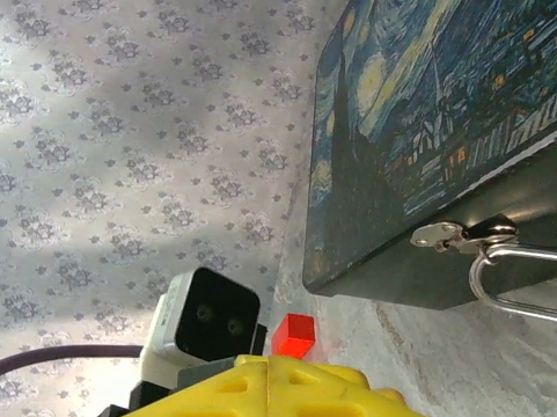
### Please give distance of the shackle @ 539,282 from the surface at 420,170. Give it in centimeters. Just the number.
9.6

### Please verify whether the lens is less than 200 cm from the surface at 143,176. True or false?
True.

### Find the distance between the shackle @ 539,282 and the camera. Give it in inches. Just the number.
8.2

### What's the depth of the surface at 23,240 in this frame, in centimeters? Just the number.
64.1

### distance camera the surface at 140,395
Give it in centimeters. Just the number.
16.5

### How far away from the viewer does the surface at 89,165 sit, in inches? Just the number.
26.1

